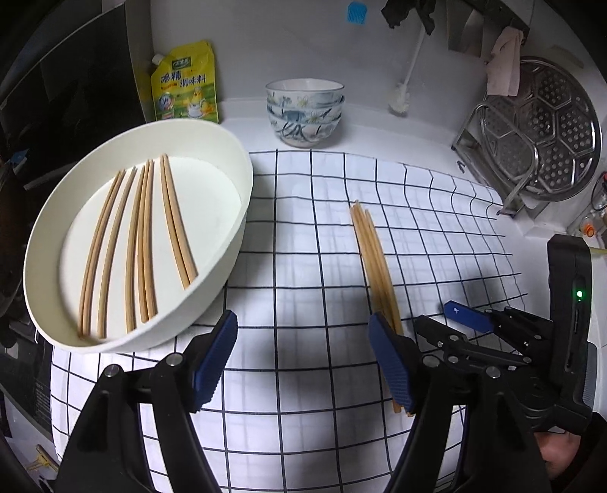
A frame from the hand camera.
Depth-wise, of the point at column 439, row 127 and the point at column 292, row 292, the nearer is the point at column 292, row 292.
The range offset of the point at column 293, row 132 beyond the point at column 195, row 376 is 0.232 metres.
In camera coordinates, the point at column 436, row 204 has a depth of 0.315 metres.
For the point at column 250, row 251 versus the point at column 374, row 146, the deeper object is the point at column 374, row 146.
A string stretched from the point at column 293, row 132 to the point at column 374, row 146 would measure 0.166 metres.
